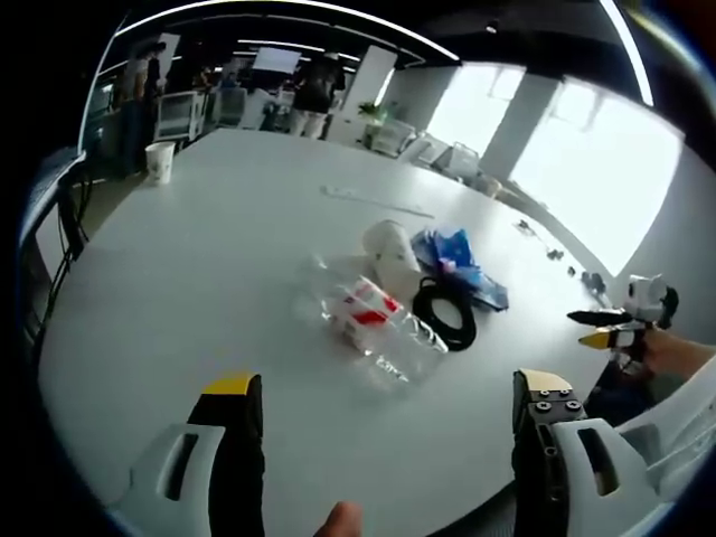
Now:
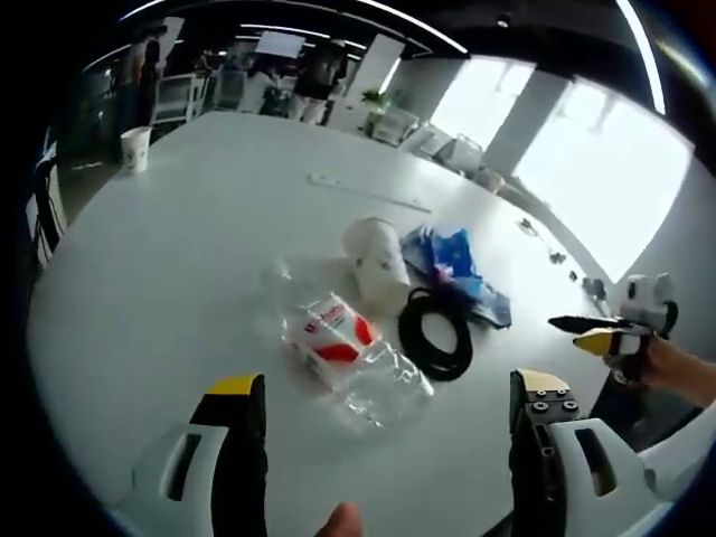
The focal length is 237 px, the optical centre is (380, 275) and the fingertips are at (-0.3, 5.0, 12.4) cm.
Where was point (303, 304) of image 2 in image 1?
[340, 284]
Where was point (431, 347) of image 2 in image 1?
[441, 323]
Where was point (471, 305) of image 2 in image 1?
[472, 292]
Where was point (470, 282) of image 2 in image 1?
[470, 272]
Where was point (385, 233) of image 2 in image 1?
[398, 232]
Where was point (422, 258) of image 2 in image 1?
[428, 254]
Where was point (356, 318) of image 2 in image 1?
[384, 295]
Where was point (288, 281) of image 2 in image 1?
[323, 270]
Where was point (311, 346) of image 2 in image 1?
[351, 314]
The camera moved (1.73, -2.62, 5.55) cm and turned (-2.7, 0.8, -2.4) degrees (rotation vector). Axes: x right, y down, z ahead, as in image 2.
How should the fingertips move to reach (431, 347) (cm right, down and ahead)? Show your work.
In image 1: (441, 323)
Lens distortion: small
Corrected for the turn = (441, 323) rotated by (2.7, -0.8, 2.4) degrees = (435, 314)
Shift in y = 314 - 347 = -33 px
Pixels from centre = 314 - 275 = 39 px
Depth = (focal length * move down - pixels from centre * move ahead) / shift = (237 * (-2.62) - 39 * 5.55) / (-33) = (-620.94 - 216.45) / (-33) = -837.39 / (-33) = 25.4 cm
Right of the camera: about 5.7 cm
Down from the camera: about 8.1 cm
Offset = (right, down, depth) - fingertips = (5.7, 8.1, 25.4) - (-0.3, 5.0, 12.4) = (6.0, 3.1, 13.0) cm
Would the fingertips close on that exact spot? no
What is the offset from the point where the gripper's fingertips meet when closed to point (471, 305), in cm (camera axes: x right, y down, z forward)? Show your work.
In image 1: (472, 292)
Lens distortion: small
Corrected for the turn = (472, 292) rotated by (2.7, -0.8, 2.4) degrees = (467, 284)
Shift in y = 284 - 305 = -21 px
Pixels from centre = 284 - 275 = 9 px
Depth = (focal length * move down - pixels from centre * move ahead) / shift = (237 * (-2.62) - 9 * 5.55) / (-21) = (-620.94 - 49.95) / (-21) = -670.89 / (-21) = 31.9 cm
Right of the camera: about 13.0 cm
Down from the camera: about 4.4 cm
Offset = (right, down, depth) - fingertips = (13.0, 4.4, 31.9) - (-0.3, 5.0, 12.4) = (13.3, -0.6, 19.5) cm
Would the fingertips close on that exact spot? no
